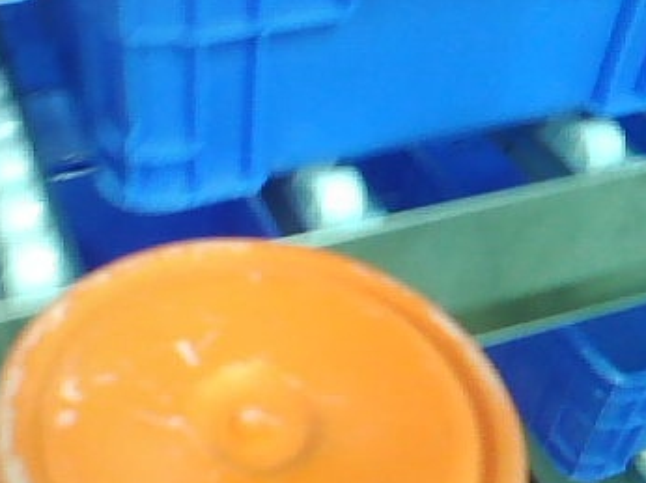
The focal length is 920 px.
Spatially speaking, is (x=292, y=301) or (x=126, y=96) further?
(x=126, y=96)

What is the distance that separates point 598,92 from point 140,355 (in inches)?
17.55

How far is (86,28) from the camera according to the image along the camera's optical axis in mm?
421

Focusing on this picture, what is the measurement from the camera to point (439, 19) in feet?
1.38

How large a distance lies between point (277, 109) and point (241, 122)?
0.02m

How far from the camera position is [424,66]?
17.24 inches

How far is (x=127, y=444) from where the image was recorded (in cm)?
7.9

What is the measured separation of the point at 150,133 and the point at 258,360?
33.3cm

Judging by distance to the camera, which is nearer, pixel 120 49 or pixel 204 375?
pixel 204 375

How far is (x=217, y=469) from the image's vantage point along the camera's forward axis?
78 millimetres

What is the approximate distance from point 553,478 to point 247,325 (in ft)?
3.24

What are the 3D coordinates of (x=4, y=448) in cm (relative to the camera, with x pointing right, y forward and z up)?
(-2.8, 7.8, -1.8)

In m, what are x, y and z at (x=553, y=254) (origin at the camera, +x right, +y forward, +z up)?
(0.111, 0.466, -0.006)

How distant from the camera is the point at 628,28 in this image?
1.557 ft

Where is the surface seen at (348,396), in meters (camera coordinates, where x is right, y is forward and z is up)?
(0.002, 0.085, -0.014)

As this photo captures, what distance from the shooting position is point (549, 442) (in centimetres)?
96.2

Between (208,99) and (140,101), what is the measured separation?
0.098 feet

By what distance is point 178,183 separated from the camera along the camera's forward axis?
0.42 metres

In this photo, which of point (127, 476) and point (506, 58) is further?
point (506, 58)

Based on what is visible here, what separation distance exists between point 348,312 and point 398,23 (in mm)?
341

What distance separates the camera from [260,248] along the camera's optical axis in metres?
0.10

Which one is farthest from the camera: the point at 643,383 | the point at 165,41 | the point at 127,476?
the point at 643,383

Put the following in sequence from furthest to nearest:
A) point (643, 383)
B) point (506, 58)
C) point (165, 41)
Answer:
point (643, 383) > point (506, 58) > point (165, 41)
